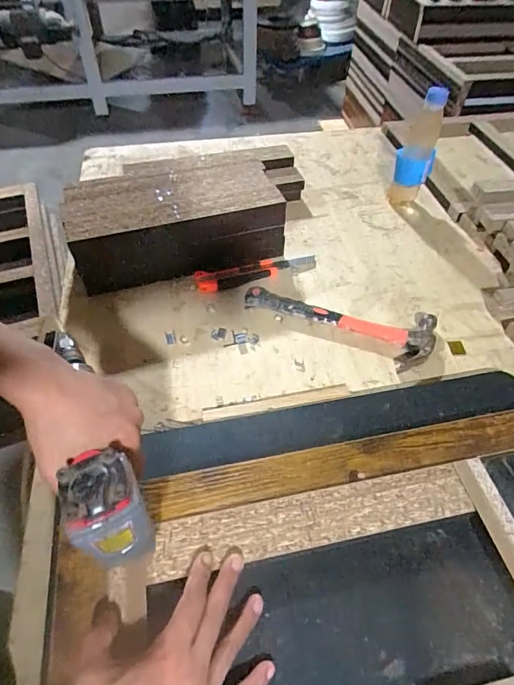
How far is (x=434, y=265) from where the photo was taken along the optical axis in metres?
0.716

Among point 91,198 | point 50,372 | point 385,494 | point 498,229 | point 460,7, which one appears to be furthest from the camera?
point 460,7

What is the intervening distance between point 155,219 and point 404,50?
219.2 centimetres

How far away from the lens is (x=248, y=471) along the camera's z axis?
0.445 m

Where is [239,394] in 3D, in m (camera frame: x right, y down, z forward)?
(-0.022, 0.065, 0.544)

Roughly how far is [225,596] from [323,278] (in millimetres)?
477

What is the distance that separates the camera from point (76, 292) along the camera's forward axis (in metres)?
0.641

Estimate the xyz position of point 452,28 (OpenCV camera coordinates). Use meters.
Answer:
(0.963, -1.552, 2.137)

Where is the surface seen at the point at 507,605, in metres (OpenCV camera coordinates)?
(0.221, 0.232, 0.382)

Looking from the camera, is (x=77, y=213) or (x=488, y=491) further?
(x=77, y=213)

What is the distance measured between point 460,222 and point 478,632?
2.169 feet

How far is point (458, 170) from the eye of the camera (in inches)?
36.81

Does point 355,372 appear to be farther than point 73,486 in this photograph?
Yes

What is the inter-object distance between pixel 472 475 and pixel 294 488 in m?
0.184

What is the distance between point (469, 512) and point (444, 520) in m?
0.027

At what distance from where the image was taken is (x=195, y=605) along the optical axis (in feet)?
1.132

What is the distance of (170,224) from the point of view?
615 millimetres

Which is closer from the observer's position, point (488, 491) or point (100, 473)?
point (100, 473)

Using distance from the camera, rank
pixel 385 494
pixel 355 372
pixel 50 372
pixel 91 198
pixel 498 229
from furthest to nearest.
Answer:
1. pixel 498 229
2. pixel 91 198
3. pixel 355 372
4. pixel 385 494
5. pixel 50 372

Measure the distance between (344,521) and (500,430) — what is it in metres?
0.214

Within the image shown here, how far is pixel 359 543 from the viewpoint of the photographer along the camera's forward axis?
41.5cm

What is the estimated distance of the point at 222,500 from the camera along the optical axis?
42.6 centimetres

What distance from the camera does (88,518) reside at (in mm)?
270
